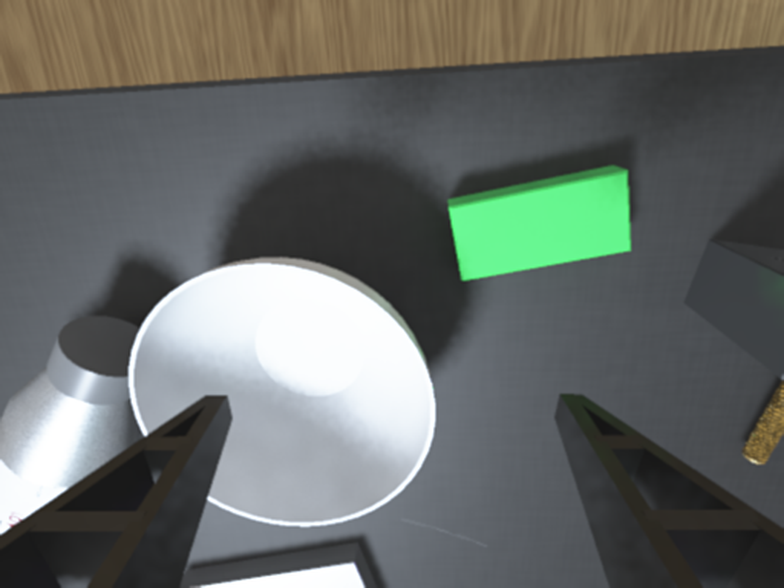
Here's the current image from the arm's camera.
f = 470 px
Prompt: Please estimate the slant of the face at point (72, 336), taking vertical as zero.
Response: About 0 degrees.

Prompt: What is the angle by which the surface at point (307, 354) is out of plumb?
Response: About 90 degrees.

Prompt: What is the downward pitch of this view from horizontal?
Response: About 68 degrees.

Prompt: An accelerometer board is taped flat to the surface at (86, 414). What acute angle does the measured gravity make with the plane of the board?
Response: About 57 degrees.

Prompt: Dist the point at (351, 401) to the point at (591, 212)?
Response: About 0.107 meters.

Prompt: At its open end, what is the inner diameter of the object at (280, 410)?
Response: About 0.090 meters.

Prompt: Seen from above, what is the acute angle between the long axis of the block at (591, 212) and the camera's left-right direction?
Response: About 13 degrees.

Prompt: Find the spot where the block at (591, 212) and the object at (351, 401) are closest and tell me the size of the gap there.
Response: About 0.024 meters.

